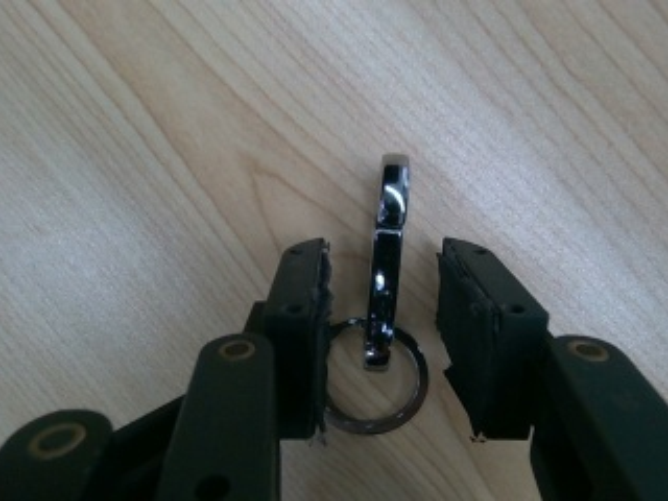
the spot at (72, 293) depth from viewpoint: 11.7 cm
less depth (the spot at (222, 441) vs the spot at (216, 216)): the spot at (222, 441)
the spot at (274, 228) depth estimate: 11.4 cm
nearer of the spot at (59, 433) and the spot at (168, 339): the spot at (59, 433)
